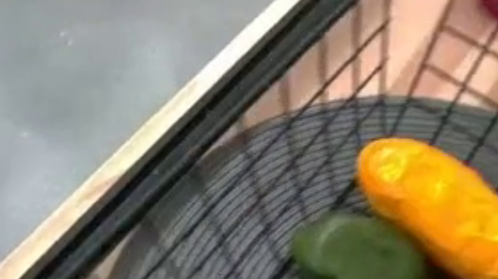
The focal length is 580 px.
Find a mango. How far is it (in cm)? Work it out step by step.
Position in the image: (447, 210)
Endpoints: (420, 247), (479, 176)
Span in the image = sqrt((479 - 420)**2 + (247 - 176)**2) = 92 px
Actual span ~ 4.9 cm
Distance from the camera = focal length * actual span / span in the image = 580 * 4.9 / 92 = 30.9 cm
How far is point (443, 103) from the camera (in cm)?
39.7
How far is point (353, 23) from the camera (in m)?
0.426
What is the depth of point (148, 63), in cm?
148.7
